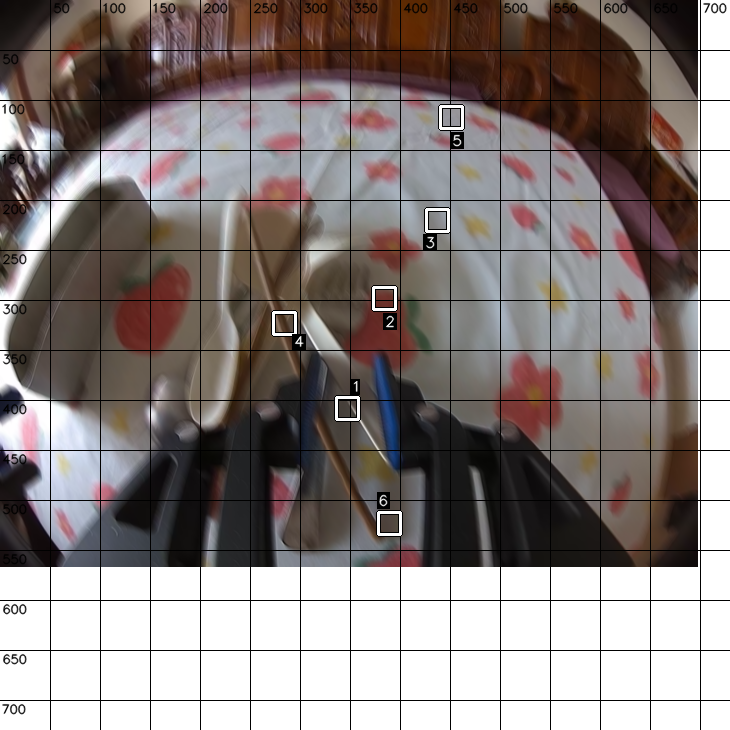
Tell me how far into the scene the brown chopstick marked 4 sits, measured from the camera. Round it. approximately 13 centimetres
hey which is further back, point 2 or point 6 point 2
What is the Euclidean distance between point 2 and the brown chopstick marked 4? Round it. approximately 6 centimetres
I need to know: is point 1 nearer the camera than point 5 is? yes
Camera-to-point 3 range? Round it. approximately 20 centimetres
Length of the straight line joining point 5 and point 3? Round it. approximately 25 centimetres
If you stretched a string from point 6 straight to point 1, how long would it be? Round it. approximately 7 centimetres
